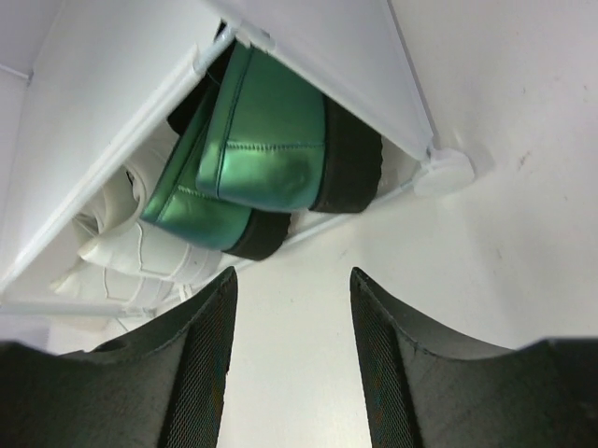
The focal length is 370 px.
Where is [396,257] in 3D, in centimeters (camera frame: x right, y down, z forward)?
(6.9, 2.2, 25.3)

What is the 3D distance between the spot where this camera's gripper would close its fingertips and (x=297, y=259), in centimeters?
16.8

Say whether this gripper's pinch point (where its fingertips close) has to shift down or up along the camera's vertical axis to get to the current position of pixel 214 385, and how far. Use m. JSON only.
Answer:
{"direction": "down", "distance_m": 0.025}

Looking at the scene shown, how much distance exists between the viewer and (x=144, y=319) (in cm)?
45.9

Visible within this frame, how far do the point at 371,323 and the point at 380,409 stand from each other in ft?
0.072

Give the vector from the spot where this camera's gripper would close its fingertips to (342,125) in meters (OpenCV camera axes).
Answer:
(0.028, -0.078, 0.061)

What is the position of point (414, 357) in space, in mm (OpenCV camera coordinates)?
(22, 24, 67)

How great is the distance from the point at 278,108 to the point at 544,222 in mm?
159

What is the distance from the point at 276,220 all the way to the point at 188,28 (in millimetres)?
157

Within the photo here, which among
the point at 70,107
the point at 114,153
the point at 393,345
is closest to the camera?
the point at 393,345

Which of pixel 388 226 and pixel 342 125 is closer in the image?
pixel 342 125

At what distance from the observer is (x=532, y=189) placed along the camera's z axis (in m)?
0.205

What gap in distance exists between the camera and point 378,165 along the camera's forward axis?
0.217 m

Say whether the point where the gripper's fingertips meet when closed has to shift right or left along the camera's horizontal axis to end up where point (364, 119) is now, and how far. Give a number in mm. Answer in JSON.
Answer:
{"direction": "right", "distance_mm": 33}

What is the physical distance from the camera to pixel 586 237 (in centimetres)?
18.3

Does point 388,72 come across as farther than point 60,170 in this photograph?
No

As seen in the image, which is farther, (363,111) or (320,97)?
(320,97)

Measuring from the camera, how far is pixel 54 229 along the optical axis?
0.251 metres

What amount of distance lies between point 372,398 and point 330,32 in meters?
0.157

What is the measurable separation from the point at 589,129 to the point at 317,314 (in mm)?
209

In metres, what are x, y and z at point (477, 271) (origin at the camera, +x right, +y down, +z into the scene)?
(0.107, 0.027, 0.215)

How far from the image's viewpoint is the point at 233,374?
1.117 ft

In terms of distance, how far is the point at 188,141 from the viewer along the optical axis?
0.249m

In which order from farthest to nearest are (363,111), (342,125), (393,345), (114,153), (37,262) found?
(37,262)
(342,125)
(114,153)
(363,111)
(393,345)

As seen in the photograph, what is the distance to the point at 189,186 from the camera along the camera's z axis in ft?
0.825

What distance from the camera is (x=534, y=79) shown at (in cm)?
21.6

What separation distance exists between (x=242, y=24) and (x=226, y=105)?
8.7 cm
